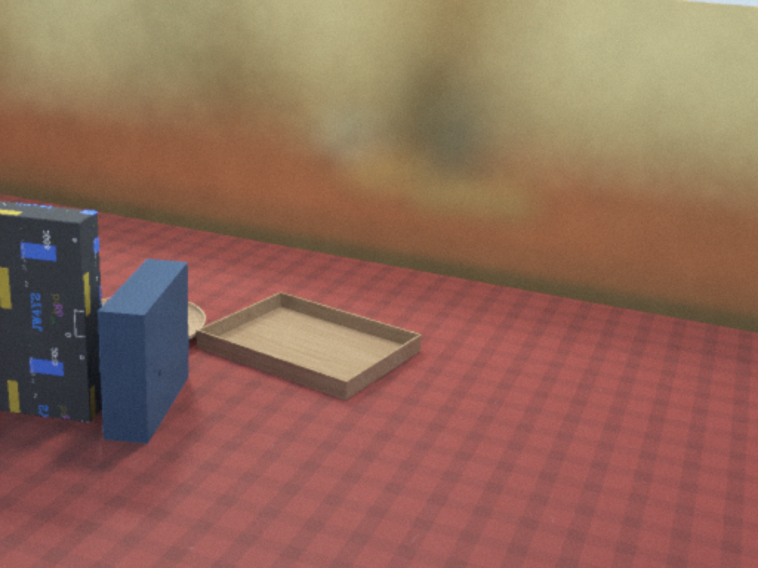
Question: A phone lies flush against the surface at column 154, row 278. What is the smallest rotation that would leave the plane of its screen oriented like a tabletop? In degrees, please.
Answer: 0

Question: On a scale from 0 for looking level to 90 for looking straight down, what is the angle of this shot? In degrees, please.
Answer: 21

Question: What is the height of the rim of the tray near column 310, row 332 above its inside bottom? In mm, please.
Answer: 18

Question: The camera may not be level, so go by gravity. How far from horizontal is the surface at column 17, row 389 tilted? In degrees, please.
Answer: 90

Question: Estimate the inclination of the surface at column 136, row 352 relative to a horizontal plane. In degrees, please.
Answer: 90

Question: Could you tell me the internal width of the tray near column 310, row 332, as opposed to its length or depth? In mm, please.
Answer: 140

